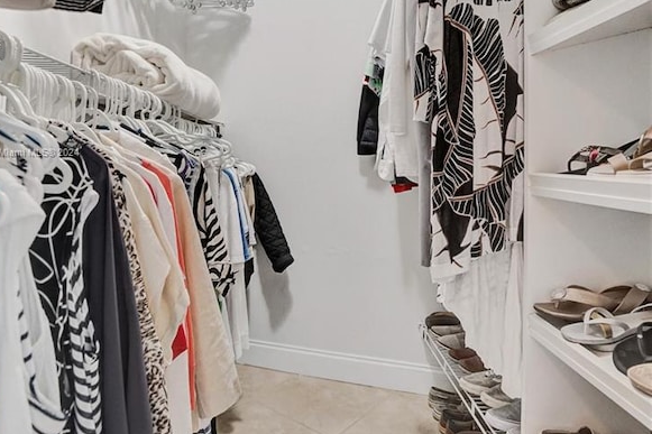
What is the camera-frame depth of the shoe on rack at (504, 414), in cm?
125.3
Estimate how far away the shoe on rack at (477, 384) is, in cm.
151.1
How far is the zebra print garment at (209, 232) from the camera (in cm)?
129.5
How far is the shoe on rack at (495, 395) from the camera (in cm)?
137.9
